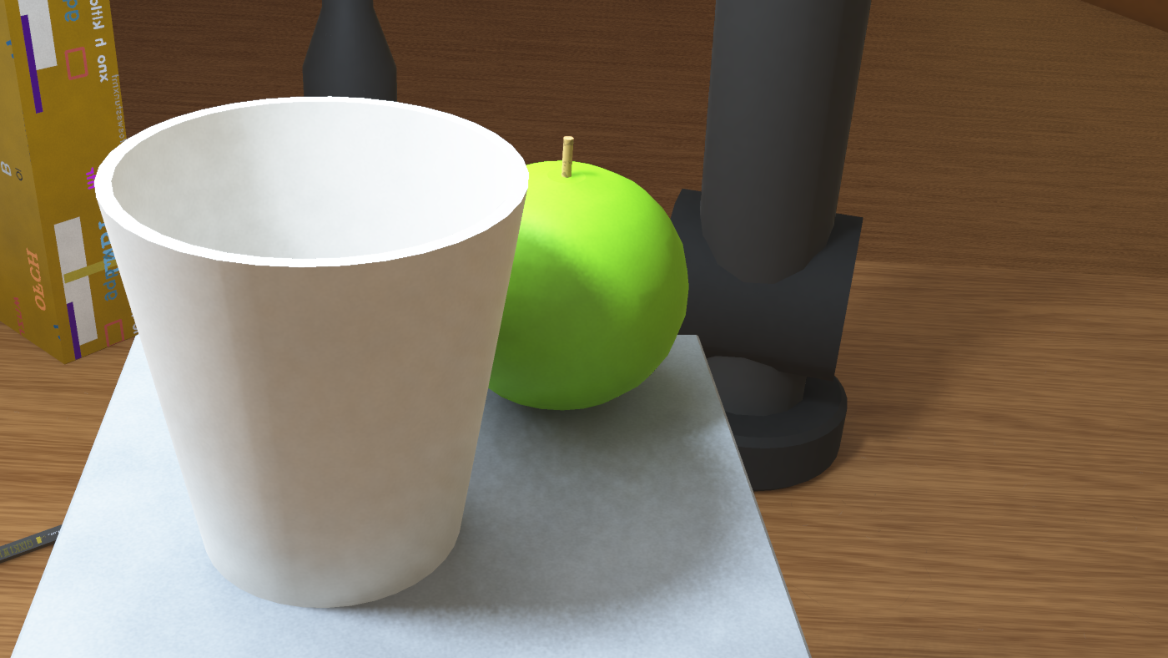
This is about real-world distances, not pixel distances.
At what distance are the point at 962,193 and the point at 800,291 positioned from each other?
2107mm

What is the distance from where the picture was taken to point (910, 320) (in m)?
0.870

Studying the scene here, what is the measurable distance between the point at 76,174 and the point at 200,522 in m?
0.502

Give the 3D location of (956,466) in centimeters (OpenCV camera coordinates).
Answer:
(21.0, 7.7, 72.4)

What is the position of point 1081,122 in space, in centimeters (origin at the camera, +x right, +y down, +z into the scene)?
(117.7, -48.8, 304.1)

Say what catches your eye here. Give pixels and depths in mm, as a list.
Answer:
- cup [324, 353]: 232 mm

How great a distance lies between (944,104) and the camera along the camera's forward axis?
10.140 ft

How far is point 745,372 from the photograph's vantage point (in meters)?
0.679

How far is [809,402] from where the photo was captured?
0.707m

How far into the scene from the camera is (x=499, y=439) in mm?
332

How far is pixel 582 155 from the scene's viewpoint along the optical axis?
2.676 meters

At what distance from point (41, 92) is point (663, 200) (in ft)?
6.155

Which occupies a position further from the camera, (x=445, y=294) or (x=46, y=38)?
(x=46, y=38)

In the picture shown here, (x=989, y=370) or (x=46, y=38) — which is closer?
(x=46, y=38)

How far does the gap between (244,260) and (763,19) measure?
0.376m

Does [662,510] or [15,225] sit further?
[15,225]

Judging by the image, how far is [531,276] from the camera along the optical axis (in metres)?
0.308

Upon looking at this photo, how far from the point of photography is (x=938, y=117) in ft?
9.880
